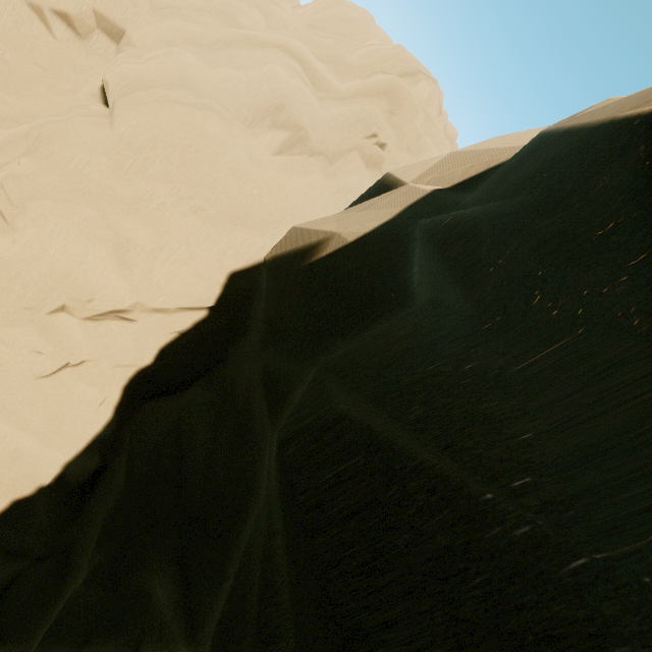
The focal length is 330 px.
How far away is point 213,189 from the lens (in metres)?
6.71

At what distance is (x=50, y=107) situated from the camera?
7832 millimetres

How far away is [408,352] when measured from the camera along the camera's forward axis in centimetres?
156

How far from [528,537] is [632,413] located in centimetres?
37

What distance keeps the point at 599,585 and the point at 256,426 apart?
4.15m

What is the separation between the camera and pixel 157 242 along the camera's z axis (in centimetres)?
664

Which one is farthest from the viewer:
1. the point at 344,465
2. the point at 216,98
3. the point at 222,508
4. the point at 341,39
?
the point at 341,39

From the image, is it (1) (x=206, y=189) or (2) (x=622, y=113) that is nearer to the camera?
(2) (x=622, y=113)

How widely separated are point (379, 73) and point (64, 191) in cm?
807

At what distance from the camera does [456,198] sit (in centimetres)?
285

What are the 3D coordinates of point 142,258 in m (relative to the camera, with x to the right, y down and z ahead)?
(-3.77, -1.39, 6.69)

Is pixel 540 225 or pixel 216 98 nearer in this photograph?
pixel 540 225

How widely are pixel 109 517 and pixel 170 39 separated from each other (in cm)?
1005

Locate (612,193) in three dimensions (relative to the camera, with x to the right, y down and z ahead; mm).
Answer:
(1111, -515, 1263)

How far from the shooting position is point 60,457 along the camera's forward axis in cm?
725

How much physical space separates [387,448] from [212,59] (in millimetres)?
9656

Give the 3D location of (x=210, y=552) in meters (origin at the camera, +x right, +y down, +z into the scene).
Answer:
(-1.20, 2.35, 3.38)

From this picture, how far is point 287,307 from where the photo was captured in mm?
4453

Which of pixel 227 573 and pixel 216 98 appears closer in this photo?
pixel 227 573

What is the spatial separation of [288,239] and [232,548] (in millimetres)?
3837

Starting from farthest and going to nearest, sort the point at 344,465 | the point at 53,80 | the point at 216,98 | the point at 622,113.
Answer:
the point at 53,80 > the point at 216,98 > the point at 622,113 > the point at 344,465

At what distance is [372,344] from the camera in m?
1.88

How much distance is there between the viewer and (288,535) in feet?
4.14
